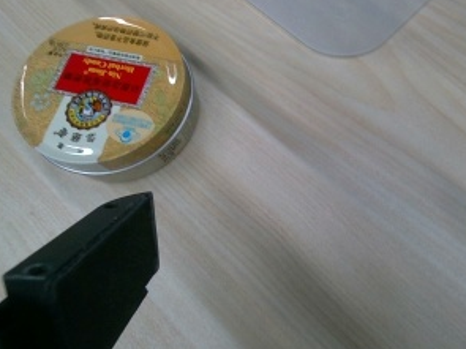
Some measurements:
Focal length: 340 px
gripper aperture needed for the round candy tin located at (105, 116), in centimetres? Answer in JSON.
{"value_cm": 7.1}

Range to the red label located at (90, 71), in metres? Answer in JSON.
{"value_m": 0.141}

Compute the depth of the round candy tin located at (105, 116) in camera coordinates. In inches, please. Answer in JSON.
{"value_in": 5.3}

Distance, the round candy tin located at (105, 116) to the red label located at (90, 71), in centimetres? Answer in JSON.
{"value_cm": 2.3}

